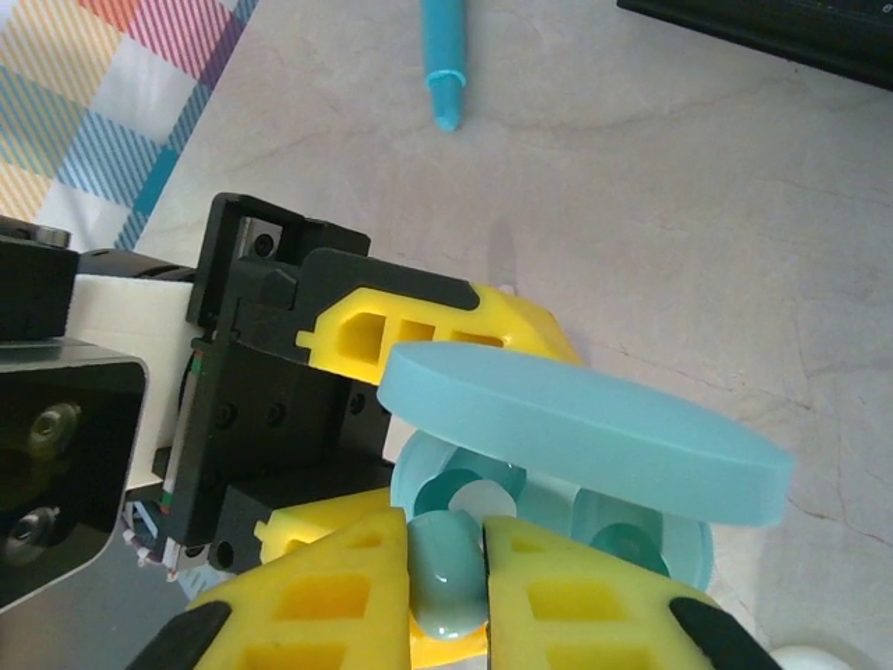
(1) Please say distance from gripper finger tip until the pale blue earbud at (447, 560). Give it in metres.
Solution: 0.018 metres
